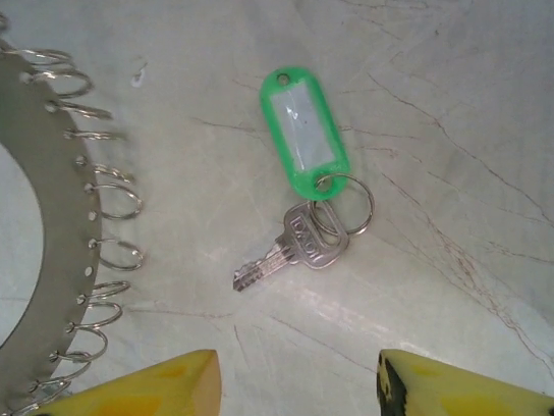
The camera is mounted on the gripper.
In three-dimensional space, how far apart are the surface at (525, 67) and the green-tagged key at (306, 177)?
About 7.6 centimetres.
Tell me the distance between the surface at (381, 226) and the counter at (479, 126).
About 4.5 centimetres.
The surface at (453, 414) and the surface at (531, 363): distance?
About 8.2 centimetres.
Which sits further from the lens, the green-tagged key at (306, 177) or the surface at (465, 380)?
The green-tagged key at (306, 177).
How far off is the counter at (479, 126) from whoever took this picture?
About 12.5 centimetres.
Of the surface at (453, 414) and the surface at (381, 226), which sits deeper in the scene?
The surface at (381, 226).
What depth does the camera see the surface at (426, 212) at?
About 13.4 centimetres.
